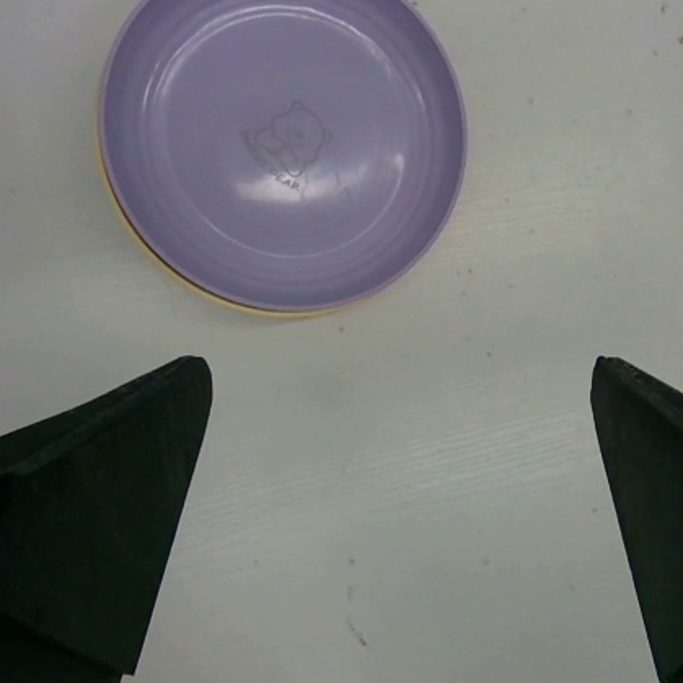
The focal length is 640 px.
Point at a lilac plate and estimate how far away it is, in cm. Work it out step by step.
Location: (282, 121)
Edge pixels: (100, 128), (465, 128)
Apparent size = 465 - 100 = 365 px
Actual size ~ 19.8 cm
Distance = focal length * actual size / apparent size = 640 * 19.8 / 365 = 34.7 cm
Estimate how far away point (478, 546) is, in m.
0.432
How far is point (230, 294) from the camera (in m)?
0.351
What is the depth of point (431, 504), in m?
0.424
